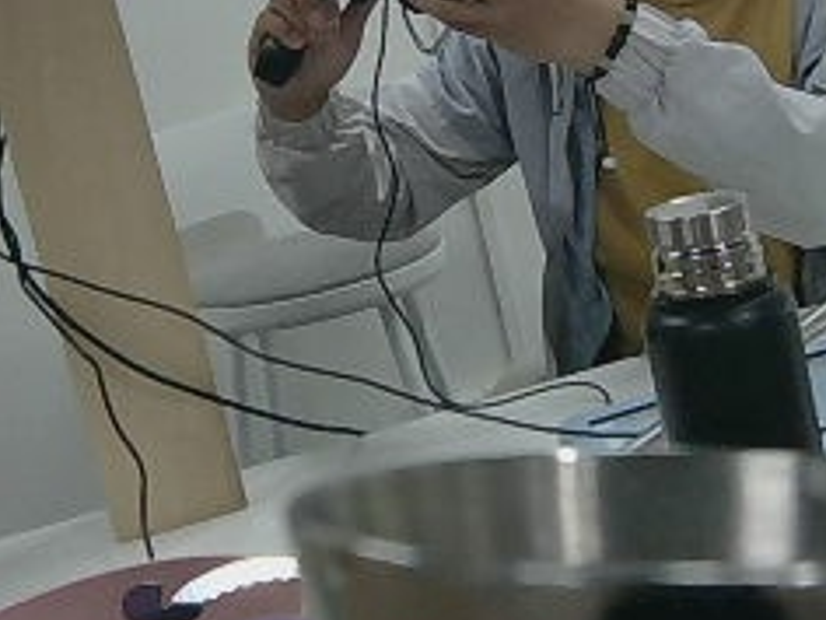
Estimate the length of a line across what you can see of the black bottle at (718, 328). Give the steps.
Actual span ≈ 6.8 cm
Endpoints: (645, 343), (796, 314)
Span in pixels = sqrt((796 - 645)^2 + (343 - 314)^2) = 154 px
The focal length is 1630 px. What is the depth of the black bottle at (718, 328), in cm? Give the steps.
Distance = focal length * actual span / span in pixels = 1630 * 6.8 / 154 = 72.0 cm
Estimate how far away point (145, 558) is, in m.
1.08
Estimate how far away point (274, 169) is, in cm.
141.5
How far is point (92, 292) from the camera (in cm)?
109.8
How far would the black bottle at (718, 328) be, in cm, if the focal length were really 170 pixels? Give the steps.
Distance = focal length * actual span / span in pixels = 170 * 6.8 / 154 = 7.5 cm
